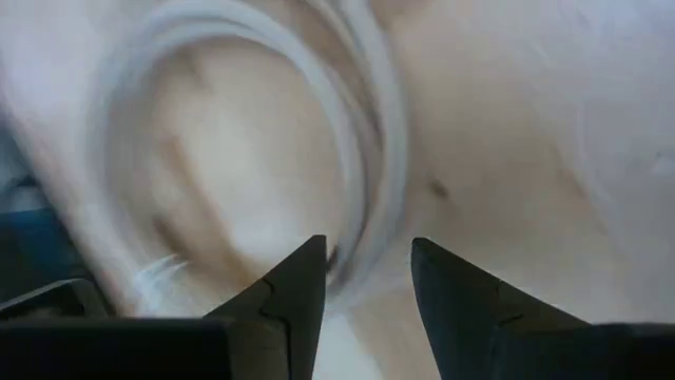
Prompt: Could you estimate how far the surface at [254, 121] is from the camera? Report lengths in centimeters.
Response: Seen from the camera, the surface at [254, 121] lies at a depth of 12.7 cm.

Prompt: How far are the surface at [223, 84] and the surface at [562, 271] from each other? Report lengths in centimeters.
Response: As the crow flies, the surface at [223, 84] to the surface at [562, 271] is 12.9 cm.

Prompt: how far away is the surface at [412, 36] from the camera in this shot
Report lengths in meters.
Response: The distance from the camera to the surface at [412, 36] is 0.100 m.

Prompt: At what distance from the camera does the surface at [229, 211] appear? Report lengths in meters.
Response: The camera sees the surface at [229, 211] at a depth of 0.146 m.

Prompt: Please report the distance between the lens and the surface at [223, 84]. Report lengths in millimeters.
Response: Seen from the camera, the surface at [223, 84] lies at a depth of 129 mm.

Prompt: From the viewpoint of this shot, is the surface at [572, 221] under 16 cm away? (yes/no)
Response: Yes.

